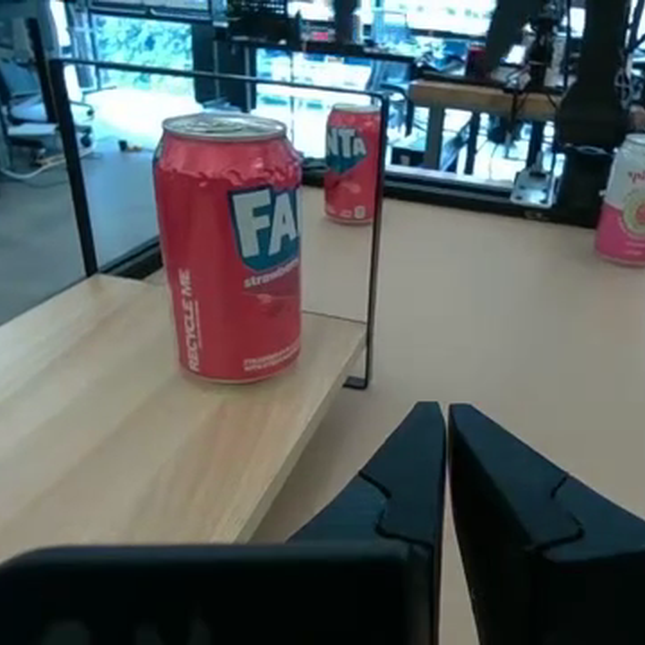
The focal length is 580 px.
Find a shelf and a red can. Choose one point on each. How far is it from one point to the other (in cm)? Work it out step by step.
Shelf: at (25, 430), depth ≈ 25.0 cm
Red can: at (230, 246), depth ≈ 25.7 cm
Offset in the image plane ≈ 11.9 cm
Depth offset = 25.7 − 25.0 = 0.7 cm
Total distance = √(offset in the image plane² + depth offset²) = √(11.9² + 0.7²) = 11.9 cm
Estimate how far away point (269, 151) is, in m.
0.25
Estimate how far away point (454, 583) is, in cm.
25.9
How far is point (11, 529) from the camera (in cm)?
20.4
